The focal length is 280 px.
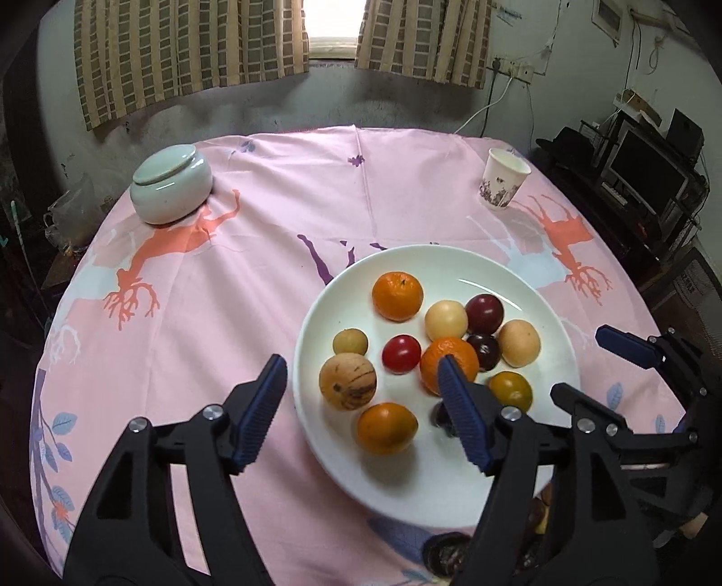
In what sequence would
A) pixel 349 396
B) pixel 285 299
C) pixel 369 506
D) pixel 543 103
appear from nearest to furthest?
pixel 369 506
pixel 349 396
pixel 285 299
pixel 543 103

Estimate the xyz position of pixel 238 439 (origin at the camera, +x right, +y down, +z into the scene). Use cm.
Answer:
(-3.5, 4.4, 6.5)

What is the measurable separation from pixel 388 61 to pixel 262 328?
893 millimetres

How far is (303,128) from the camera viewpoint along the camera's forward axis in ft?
2.975

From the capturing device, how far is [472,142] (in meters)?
0.541

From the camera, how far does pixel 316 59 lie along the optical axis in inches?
27.73

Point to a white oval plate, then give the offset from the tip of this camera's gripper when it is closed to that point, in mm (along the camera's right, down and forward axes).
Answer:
(453, 481), offset (71, 114, 33)

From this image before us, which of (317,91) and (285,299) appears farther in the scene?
(317,91)

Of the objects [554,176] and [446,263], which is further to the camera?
[554,176]

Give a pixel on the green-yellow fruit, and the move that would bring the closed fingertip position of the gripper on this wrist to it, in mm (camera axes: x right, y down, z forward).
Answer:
(511, 390), offset (115, 45, 47)

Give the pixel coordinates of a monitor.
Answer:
(650, 174)

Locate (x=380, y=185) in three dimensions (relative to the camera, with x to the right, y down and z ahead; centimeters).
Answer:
(2.9, -15.2, 39.7)

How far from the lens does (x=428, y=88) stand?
83.2cm

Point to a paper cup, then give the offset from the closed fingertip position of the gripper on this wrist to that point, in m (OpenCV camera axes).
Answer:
(502, 185), offset (0.209, -0.183, 0.221)

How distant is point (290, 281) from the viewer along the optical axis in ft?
0.910

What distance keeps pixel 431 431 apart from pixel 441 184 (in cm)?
36.4

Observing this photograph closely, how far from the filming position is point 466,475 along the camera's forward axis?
0.167 m

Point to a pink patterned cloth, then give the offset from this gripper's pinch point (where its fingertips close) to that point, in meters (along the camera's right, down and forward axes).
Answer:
(203, 293), offset (-0.164, -0.027, 0.127)

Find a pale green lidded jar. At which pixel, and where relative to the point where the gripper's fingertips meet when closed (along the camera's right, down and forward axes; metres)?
(172, 184), offset (-0.254, -0.172, 0.162)

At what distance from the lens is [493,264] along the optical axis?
26.9cm

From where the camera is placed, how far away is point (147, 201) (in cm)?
28.6

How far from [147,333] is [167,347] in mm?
35

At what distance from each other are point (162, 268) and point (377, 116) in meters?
0.945
